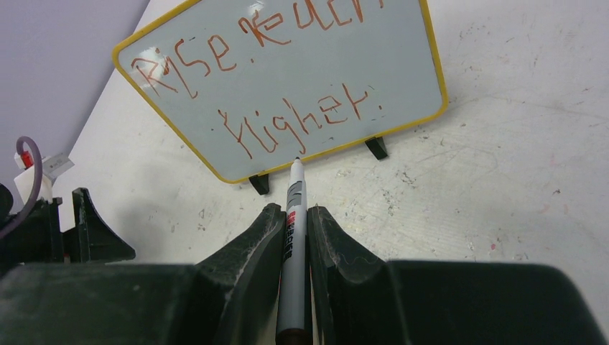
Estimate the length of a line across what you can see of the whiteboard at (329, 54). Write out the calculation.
Physical span ≈ 29.7 cm
Edge pixels: (156, 110), (430, 22)
Apparent span = sqrt((430 - 156)^2 + (110 - 22)^2) = 288 px
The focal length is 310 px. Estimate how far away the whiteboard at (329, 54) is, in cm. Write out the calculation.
Depth = focal length * physical span / apparent span = 310 * 29.7 / 288 = 32.0 cm
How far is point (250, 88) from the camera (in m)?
0.328
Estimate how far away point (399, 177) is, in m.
0.349
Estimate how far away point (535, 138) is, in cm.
30.2
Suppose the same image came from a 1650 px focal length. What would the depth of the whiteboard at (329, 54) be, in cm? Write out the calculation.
Depth = focal length * physical span / apparent span = 1650 * 29.7 / 288 = 170.2 cm
